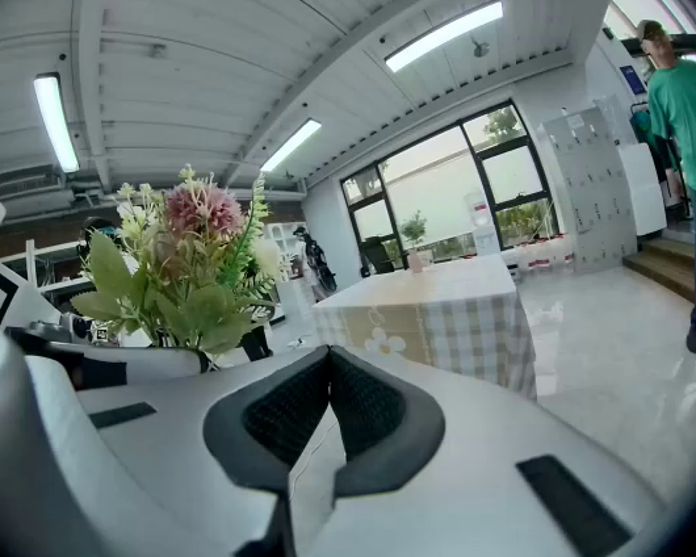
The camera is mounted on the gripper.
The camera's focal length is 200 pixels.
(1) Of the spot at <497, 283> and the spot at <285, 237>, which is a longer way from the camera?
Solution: The spot at <285, 237>
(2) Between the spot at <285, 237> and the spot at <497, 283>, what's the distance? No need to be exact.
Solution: 3.8 meters
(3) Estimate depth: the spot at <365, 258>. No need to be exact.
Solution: 4.0 meters
